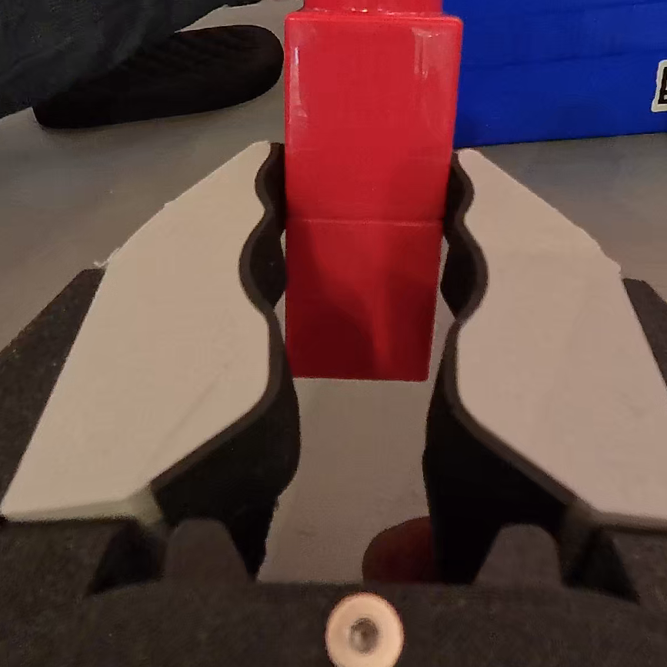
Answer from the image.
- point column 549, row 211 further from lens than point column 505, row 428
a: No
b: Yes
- b: Yes
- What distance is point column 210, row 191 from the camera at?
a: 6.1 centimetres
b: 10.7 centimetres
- b: 10.7 centimetres
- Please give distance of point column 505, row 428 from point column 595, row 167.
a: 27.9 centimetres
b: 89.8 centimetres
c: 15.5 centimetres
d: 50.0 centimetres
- a: 27.9 centimetres
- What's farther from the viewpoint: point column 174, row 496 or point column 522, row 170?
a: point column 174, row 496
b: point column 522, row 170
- b: point column 522, row 170
